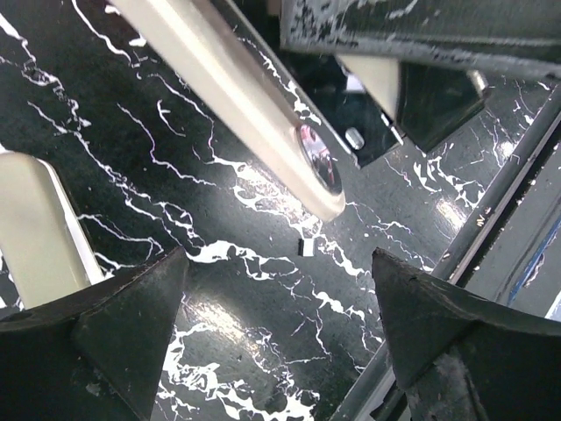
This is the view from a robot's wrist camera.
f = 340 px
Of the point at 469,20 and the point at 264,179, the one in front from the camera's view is the point at 469,20.
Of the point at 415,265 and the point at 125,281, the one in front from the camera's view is the point at 125,281.
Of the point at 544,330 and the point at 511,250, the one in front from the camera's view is the point at 544,330.
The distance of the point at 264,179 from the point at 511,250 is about 11 in.
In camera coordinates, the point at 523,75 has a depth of 3 in.
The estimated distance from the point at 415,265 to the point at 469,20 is 11 in.
